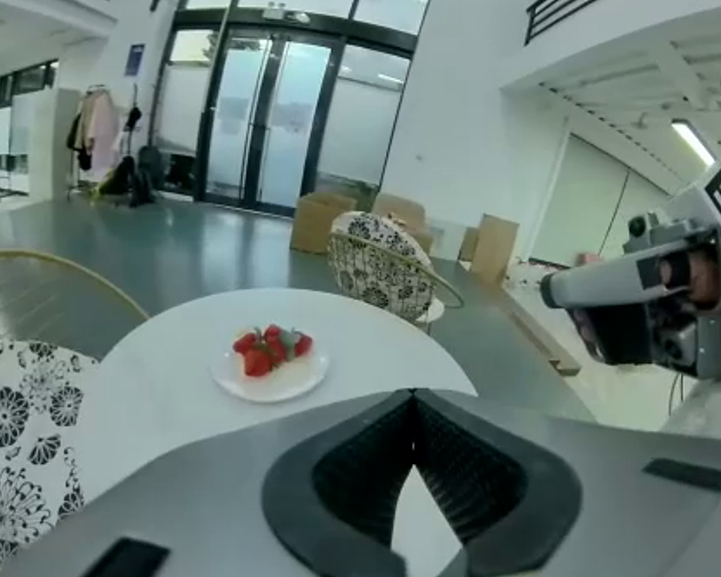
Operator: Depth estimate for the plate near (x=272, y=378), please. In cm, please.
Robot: 30.0 cm.
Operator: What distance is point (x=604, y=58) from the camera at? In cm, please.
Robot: 108.4 cm.
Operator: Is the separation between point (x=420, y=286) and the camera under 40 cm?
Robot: Nope.
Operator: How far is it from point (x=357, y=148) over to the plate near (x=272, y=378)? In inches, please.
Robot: 134.5 in.
